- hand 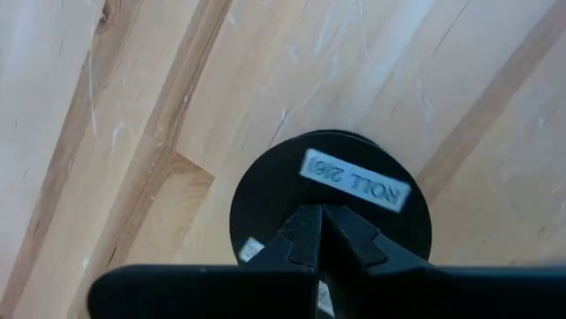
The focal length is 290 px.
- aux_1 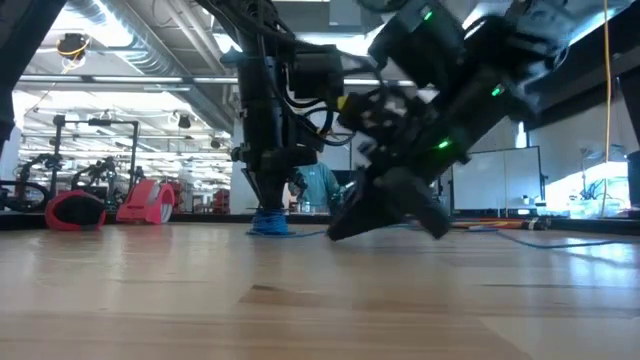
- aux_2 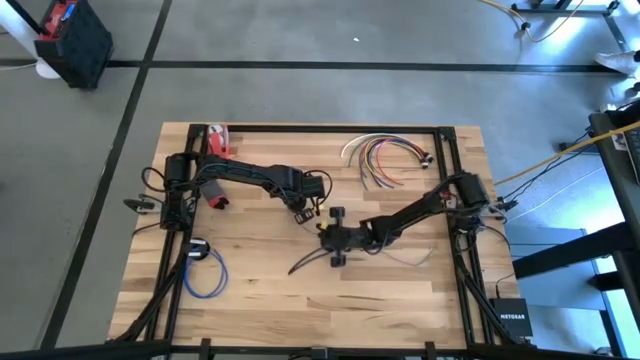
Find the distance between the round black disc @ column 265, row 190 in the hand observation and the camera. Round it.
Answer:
10 centimetres
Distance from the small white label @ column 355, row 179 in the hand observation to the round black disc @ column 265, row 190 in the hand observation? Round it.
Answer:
3 centimetres
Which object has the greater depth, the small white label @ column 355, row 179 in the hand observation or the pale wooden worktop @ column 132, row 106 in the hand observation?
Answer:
The pale wooden worktop
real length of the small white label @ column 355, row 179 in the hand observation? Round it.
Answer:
4 centimetres
